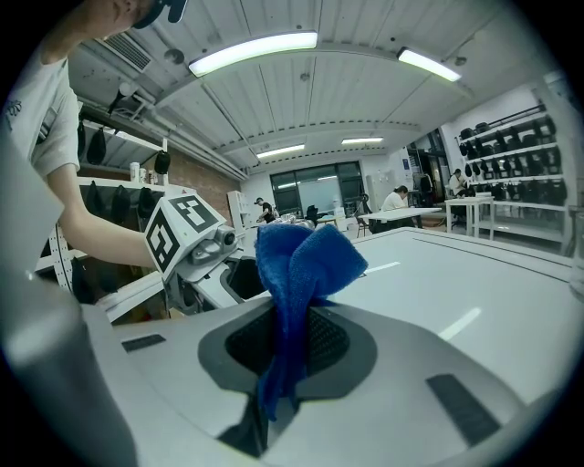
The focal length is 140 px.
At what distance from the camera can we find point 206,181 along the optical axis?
8.997 feet

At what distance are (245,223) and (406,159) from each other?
20.357ft

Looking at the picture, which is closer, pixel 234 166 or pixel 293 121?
pixel 293 121

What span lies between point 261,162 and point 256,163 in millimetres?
151

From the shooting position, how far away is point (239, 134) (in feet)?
8.333

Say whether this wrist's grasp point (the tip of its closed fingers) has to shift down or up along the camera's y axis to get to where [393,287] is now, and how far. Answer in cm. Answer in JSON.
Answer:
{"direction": "down", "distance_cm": 4.4}

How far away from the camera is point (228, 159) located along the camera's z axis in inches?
131.65

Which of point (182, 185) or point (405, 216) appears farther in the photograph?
point (182, 185)

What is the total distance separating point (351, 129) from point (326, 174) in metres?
1.699

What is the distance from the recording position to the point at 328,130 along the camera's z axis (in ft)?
8.856

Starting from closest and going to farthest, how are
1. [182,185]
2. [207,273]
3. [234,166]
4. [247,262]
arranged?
[207,273]
[247,262]
[182,185]
[234,166]

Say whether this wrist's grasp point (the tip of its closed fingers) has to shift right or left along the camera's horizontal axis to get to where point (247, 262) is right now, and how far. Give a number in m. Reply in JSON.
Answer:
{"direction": "left", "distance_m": 0.057}

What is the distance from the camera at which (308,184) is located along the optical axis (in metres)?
4.347

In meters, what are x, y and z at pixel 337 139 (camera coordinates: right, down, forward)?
(1.246, -2.574, 3.356)

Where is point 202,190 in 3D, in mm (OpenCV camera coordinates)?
(-1936, -857, 2557)

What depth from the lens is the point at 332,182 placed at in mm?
4303

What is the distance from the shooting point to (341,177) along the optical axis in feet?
13.828

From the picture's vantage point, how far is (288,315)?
0.294 ft

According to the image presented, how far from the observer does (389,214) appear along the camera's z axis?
4.243 feet

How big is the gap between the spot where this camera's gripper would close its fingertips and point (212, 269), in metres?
0.085

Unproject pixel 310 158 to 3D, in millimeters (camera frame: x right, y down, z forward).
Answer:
(579, -2349, 4150)

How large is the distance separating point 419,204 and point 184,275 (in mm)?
6632

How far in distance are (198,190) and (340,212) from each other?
401.9 cm

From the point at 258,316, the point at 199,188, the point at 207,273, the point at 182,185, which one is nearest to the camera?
the point at 258,316

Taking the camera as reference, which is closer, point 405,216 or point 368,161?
point 405,216

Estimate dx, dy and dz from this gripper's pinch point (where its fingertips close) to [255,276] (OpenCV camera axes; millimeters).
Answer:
(-49, 18, 93)

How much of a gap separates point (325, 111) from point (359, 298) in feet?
10.859
